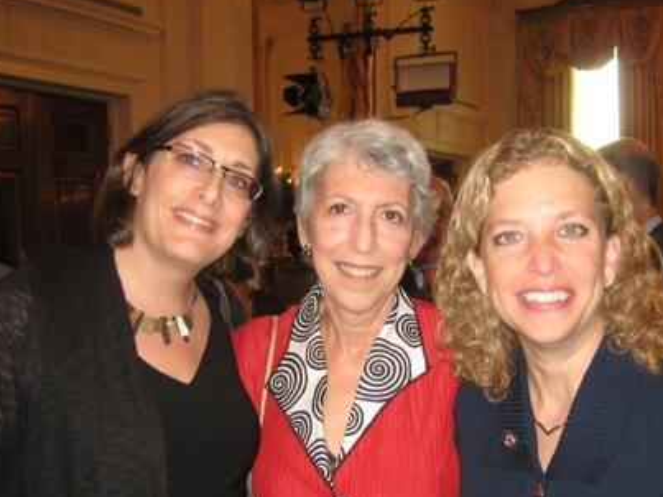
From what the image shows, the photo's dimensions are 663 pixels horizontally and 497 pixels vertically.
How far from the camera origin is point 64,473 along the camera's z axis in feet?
4.72

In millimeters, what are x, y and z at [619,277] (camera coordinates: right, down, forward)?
(579, 57, 1506)

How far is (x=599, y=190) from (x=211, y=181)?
0.81 m

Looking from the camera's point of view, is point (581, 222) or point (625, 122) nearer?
point (581, 222)

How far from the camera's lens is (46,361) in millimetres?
1456

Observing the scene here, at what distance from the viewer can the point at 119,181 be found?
5.90ft

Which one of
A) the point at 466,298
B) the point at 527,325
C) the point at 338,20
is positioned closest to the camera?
the point at 527,325

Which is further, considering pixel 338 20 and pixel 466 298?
pixel 338 20

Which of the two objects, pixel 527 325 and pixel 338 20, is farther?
pixel 338 20

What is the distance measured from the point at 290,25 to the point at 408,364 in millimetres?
9236

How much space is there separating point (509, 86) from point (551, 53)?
79 cm

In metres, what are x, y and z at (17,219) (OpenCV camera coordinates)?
(-2.26, -0.20, 5.73)

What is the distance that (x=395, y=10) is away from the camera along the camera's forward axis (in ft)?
30.1

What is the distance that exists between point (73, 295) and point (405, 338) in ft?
2.36

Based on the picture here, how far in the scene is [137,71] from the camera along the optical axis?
6.26m

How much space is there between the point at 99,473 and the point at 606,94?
10.6m

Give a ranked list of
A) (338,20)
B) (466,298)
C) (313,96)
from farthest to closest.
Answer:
(338,20), (313,96), (466,298)

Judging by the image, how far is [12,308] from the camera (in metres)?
1.47

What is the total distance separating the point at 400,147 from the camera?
70.6 inches

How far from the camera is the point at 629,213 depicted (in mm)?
1515

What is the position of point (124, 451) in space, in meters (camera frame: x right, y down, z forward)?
(-0.39, 0.38, 1.44)

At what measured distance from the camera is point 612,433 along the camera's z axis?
134 cm

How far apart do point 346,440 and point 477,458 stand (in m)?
0.28
